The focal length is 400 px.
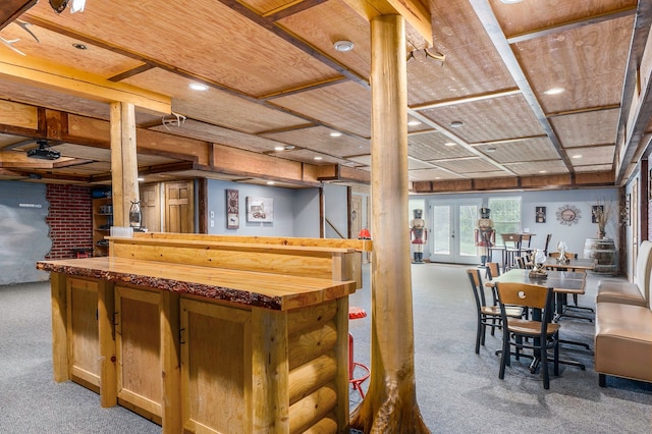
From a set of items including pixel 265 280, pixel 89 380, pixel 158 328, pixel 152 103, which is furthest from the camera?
pixel 152 103

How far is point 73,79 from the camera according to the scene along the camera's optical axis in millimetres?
3102

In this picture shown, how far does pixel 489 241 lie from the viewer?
35.5 ft

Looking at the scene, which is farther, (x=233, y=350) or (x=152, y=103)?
(x=152, y=103)

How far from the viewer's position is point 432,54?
2799mm

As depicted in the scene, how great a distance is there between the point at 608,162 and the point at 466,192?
3.87 metres

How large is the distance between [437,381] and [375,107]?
2265mm

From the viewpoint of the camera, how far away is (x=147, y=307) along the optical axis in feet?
8.58

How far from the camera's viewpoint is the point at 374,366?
216 centimetres

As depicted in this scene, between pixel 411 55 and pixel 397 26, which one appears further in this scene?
pixel 411 55

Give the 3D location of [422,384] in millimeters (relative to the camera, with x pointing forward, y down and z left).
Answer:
(3135, 1320, -758)

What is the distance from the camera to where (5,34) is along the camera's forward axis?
2521 millimetres

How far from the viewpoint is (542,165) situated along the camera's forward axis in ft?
27.1

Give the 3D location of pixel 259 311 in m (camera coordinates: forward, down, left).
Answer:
(1.80, 0.43, 0.30)

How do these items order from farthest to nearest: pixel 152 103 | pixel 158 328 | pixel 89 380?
pixel 152 103
pixel 89 380
pixel 158 328

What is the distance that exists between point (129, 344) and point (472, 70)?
3248 millimetres

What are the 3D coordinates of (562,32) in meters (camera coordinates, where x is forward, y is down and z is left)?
(2.47, -1.15, -1.47)

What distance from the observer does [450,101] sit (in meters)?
3.89

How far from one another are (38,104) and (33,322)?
9.48 feet

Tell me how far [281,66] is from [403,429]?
2.58 m

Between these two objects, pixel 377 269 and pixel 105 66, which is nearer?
pixel 377 269

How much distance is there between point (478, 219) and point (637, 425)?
9.84 m

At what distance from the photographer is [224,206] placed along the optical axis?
782 cm
